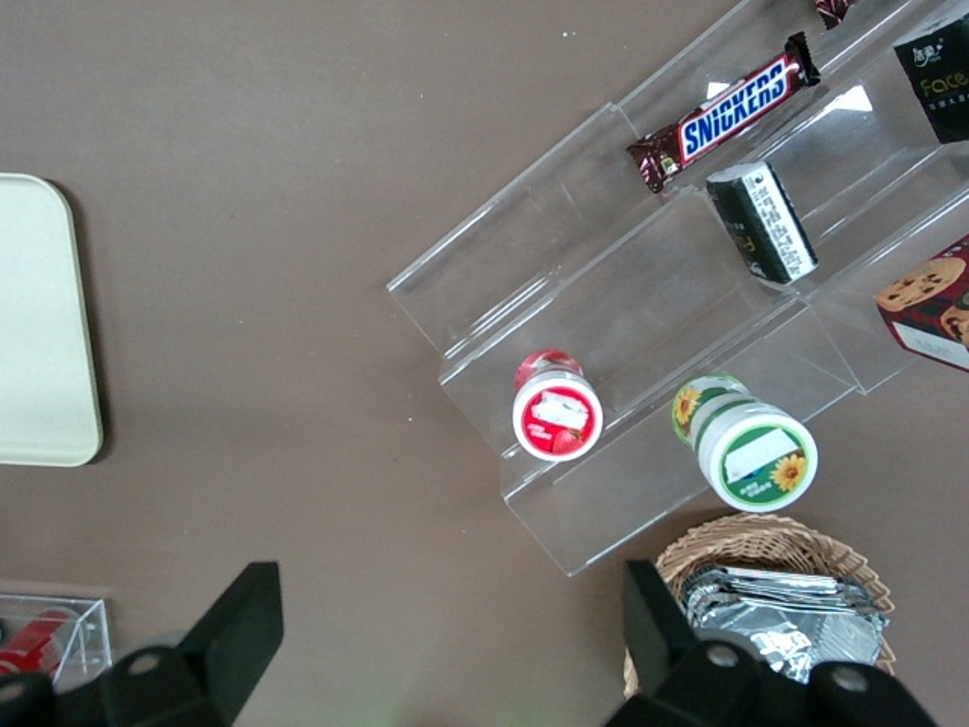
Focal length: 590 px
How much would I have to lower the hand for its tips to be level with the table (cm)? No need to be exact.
37 cm

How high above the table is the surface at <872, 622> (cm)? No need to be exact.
8 cm

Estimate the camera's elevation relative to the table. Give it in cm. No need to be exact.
51 cm

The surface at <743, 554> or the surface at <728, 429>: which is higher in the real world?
the surface at <728, 429>

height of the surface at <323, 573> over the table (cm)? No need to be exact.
0 cm

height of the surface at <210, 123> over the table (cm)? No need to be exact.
0 cm

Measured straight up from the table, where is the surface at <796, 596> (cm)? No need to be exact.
7 cm

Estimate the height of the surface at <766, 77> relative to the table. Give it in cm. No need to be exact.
5 cm

